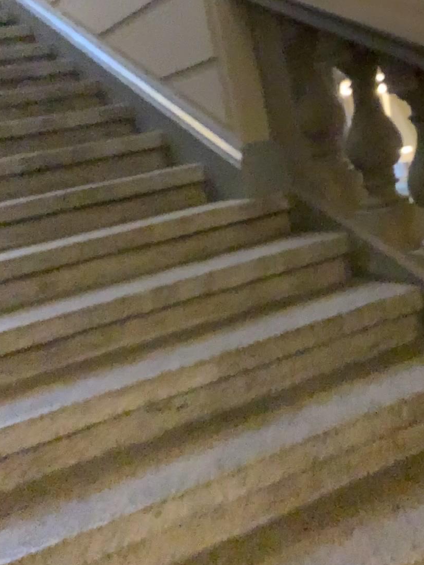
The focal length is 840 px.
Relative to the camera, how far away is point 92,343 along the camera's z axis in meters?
2.29

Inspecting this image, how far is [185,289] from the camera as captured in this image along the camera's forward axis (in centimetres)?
245

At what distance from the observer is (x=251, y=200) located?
2911mm

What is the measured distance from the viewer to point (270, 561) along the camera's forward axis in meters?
1.67

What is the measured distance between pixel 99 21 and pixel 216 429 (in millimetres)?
2403

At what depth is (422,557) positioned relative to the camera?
1.57 metres

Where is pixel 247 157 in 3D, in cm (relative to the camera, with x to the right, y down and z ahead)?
(13, -44, 294)

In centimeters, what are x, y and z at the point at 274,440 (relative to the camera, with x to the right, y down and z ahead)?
(14, 34, 185)

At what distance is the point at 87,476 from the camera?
1899 millimetres

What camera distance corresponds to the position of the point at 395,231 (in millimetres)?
2480

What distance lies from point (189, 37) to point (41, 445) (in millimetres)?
1766

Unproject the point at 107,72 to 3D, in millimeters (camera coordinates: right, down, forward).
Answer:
(-471, -948, 3739)

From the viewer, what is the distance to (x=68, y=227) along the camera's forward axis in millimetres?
2856

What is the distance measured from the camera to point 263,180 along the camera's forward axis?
2.92 metres

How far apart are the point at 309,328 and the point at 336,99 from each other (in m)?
0.82
